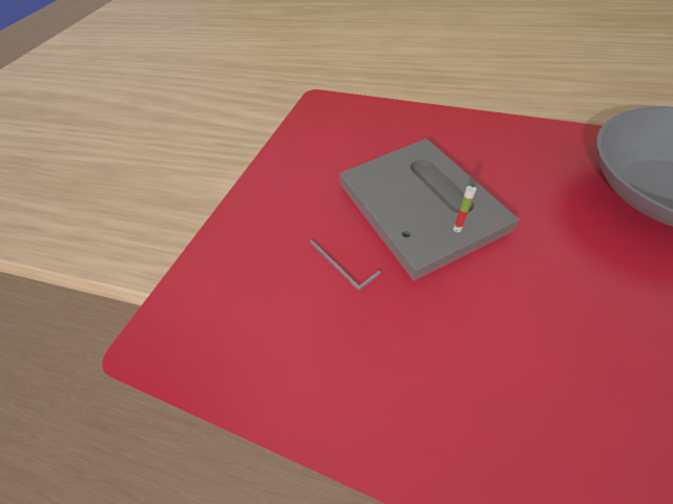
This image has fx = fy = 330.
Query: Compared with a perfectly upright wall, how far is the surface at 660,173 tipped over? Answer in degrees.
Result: Around 90°.
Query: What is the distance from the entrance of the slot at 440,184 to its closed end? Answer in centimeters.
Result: Around 0.7 centimeters.
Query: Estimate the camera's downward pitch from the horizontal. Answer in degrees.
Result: Around 54°.
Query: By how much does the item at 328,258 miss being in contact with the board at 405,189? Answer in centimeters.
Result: Around 1.8 centimeters.
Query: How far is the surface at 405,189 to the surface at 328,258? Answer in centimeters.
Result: Around 9.0 centimeters.
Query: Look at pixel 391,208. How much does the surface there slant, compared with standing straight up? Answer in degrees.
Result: Around 90°.
